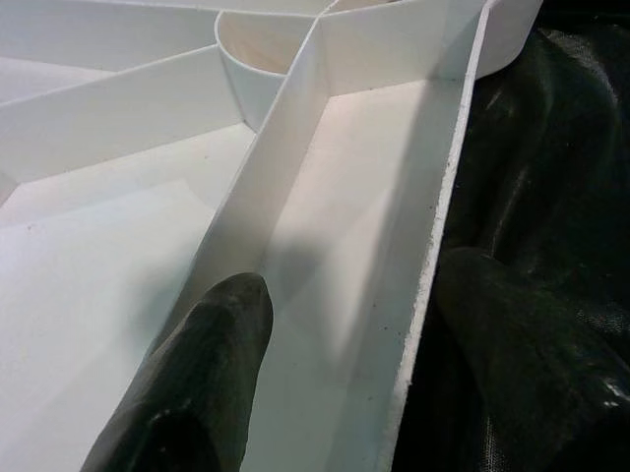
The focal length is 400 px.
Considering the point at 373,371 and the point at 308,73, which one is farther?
the point at 308,73

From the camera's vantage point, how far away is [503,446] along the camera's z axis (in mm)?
67

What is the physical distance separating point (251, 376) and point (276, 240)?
0.09 m

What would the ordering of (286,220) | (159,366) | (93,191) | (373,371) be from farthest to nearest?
(93,191), (286,220), (373,371), (159,366)

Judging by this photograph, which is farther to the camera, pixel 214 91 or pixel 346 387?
pixel 214 91

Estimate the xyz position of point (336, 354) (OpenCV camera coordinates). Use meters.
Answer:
(0.005, 0.039, 0.133)

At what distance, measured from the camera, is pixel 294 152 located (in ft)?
0.59

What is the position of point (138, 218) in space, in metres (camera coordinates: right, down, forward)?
(-0.090, -0.010, 0.193)

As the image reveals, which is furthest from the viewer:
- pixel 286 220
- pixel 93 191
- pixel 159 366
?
pixel 93 191

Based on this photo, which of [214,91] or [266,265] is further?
[214,91]

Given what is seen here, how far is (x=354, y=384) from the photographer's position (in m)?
0.12

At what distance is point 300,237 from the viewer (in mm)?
160

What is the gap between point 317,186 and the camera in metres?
0.17

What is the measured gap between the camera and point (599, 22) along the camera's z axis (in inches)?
7.72

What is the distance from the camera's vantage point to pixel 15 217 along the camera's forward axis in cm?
20.4

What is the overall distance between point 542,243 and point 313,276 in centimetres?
8.4

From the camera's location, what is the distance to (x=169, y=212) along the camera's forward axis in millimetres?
189

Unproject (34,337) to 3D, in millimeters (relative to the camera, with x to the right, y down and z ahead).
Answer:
(-122, 42, 167)

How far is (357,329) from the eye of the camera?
13.4cm

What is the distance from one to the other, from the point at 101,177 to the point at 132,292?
0.09 m

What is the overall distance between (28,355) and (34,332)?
0.01 metres

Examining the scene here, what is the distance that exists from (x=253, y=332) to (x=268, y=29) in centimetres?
17.5

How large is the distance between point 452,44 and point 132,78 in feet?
0.52
